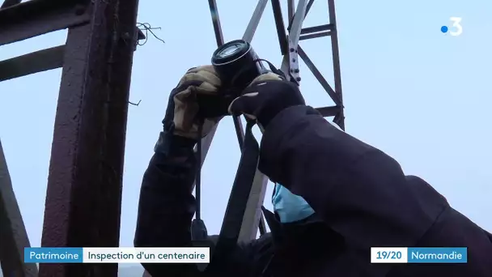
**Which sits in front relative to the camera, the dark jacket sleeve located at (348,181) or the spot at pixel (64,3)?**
The dark jacket sleeve located at (348,181) is the nearer one.

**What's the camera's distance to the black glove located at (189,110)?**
The camera is 178 centimeters from the black glove located at (189,110).

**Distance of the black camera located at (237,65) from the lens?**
Its depth is about 171 centimeters.

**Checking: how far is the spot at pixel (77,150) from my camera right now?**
The depth is 162 centimeters.

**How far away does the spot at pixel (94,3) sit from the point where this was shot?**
The camera is 171 centimeters from the spot at pixel (94,3).

